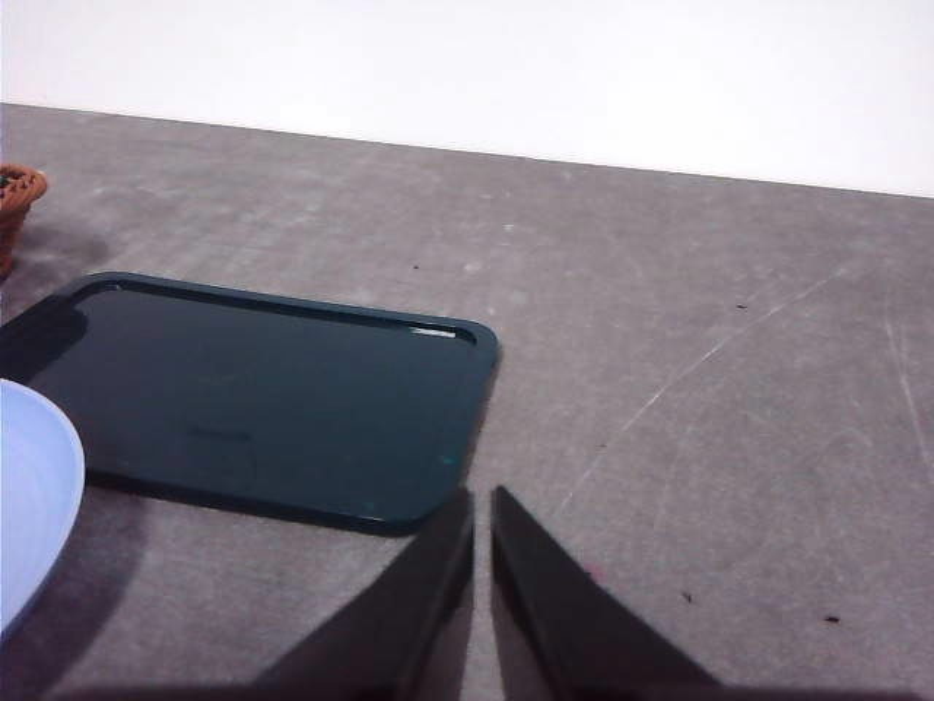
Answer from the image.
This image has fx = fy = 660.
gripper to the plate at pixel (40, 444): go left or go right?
Left, judging by the image.
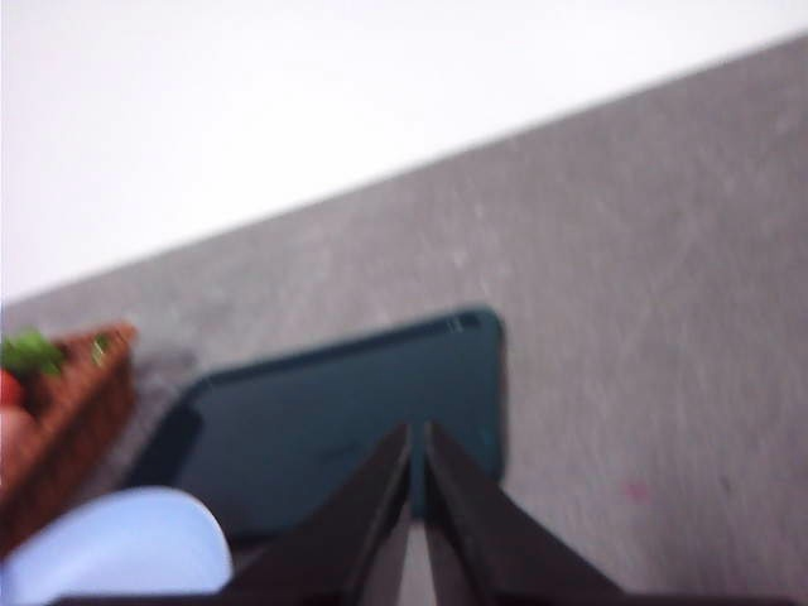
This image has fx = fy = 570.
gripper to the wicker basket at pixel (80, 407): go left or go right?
Left, judging by the image.
